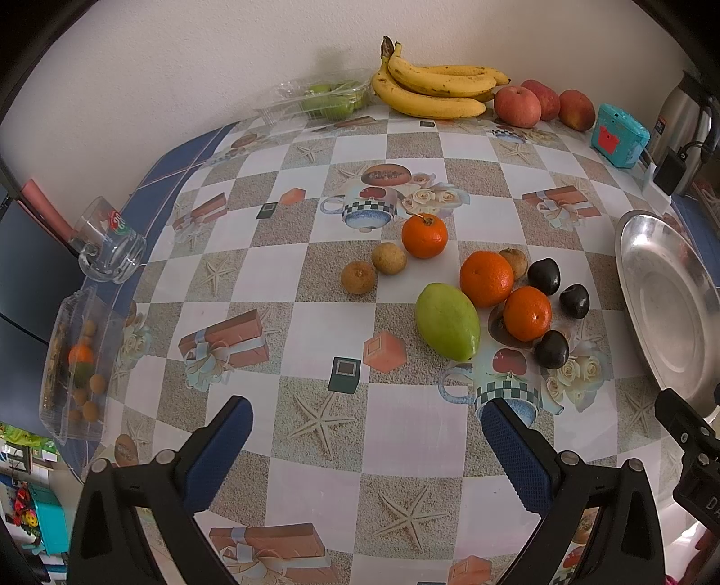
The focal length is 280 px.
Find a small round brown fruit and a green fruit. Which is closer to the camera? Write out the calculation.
Small round brown fruit: pixel (388, 257), depth ≈ 20.2 cm
Green fruit: pixel (446, 317), depth ≈ 16.1 cm
Depths: 16.1 < 20.2
Closer to the camera: green fruit
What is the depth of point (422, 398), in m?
0.173
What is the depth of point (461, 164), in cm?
26.1
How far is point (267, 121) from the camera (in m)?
0.358
